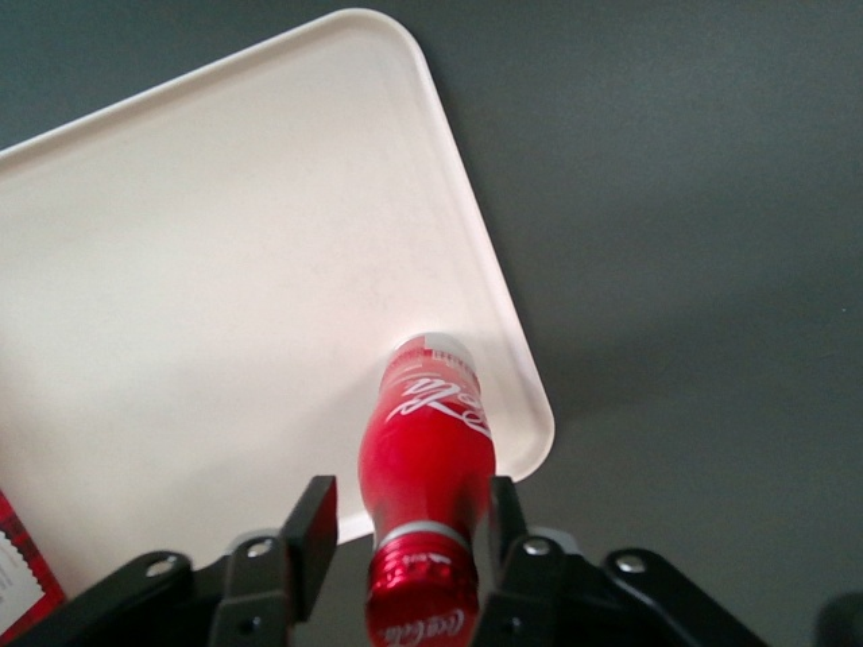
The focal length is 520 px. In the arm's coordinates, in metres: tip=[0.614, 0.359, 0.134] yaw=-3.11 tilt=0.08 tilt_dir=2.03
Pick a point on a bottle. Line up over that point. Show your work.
Bottle: pixel (424, 438)
Where the gripper would land: (404, 502)
Offset right in the image: about 0.006 m
Offset up in the image: about 0.015 m
Image right, in the arm's axes = (cos(yaw), sin(yaw)) = (cos(-3.11), sin(-3.11)) = (-1.000, -0.032)
Image up, in the arm's axes = (-sin(yaw), cos(yaw)) = (0.032, -1.000)
Move = offset right * image right + offset up * image up = 0.006 * (-1.000, -0.032) + 0.015 * (0.032, -1.000) = (-0.006, -0.015) m
Target = tip + move = (0.614, 0.359) + (-0.006, -0.015) = (0.608, 0.344) m
Distance to move = sqrt((-0.006)^2 + (-0.015)^2) = 0.016 m
Lined up before the move (within 0.02 m)? 0.016 < 0.02, so yes
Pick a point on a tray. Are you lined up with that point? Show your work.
Tray: pixel (204, 270)
Where the gripper would land: (404, 502)
Offset right in the image: about -0.108 m
Offset up in the image: about 0.059 m
Image right, in the arm's axes = (cos(yaw), sin(yaw)) = (cos(-3.11), sin(-3.11)) = (-1.000, -0.032)
Image up, in the arm's axes = (-sin(yaw), cos(yaw)) = (0.032, -1.000)
Move = offset right * image right + offset up * image up = -0.108 * (-1.000, -0.032) + 0.059 * (0.032, -1.000) = (0.110, -0.056) m
Target = tip + move = (0.614, 0.359) + (0.110, -0.056) = (0.724, 0.303) m
Distance to move = sqrt(0.110^2 + (-0.056)^2) = 0.123 m
Lined up (within 0.02 m)? 0.123 >= 0.02, so no
